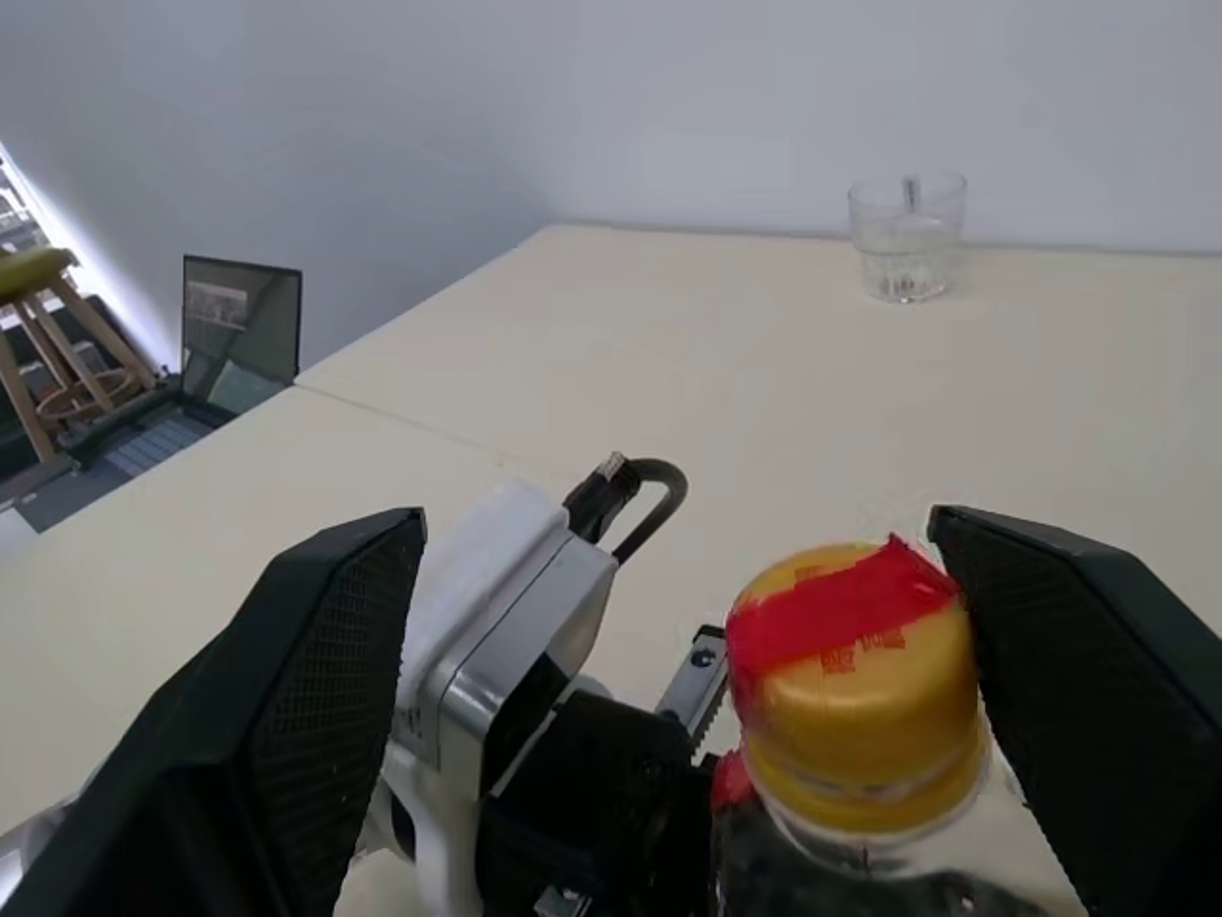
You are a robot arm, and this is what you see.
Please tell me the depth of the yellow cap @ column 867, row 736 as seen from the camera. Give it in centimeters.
8.6 cm

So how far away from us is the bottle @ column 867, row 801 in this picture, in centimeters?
9.1 cm

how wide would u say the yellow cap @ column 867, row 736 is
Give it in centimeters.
2.9 cm

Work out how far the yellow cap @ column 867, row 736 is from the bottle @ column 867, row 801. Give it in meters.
0.011 m

